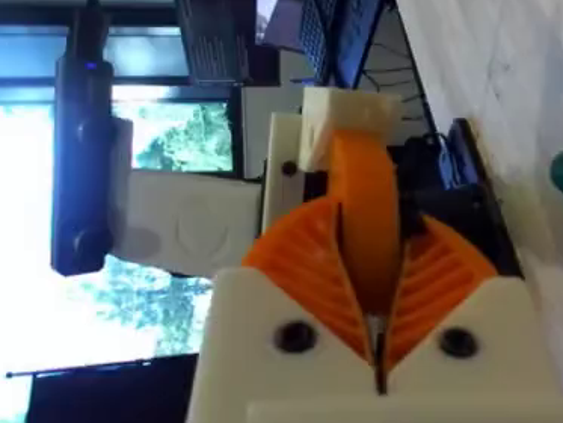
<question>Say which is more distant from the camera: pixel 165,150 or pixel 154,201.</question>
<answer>pixel 165,150</answer>
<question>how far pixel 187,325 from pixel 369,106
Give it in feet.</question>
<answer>around 10.6 feet</answer>
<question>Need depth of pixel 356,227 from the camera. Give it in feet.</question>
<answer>around 0.6 feet</answer>
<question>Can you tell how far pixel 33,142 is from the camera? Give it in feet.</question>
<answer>around 11.9 feet</answer>
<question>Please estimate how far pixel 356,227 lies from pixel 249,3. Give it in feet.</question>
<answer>around 6.2 feet</answer>
